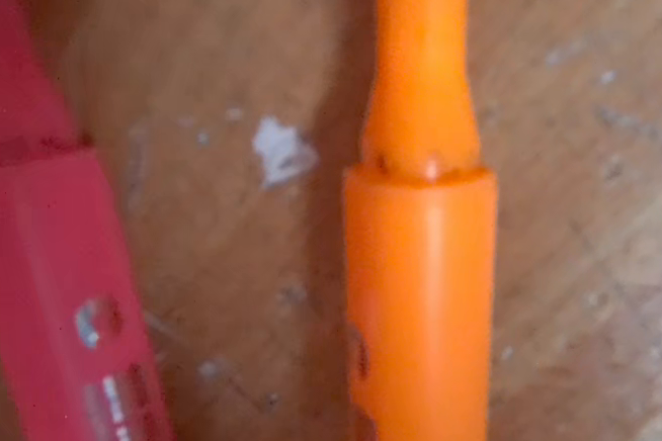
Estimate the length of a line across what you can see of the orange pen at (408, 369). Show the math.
True size ≈ 1.4 cm
Edge pixels: (348, 369), (488, 369)
Apparent size = 488 − 348 = 140 px
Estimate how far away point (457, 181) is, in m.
0.061
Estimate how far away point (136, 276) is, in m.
0.081
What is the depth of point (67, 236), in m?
0.069
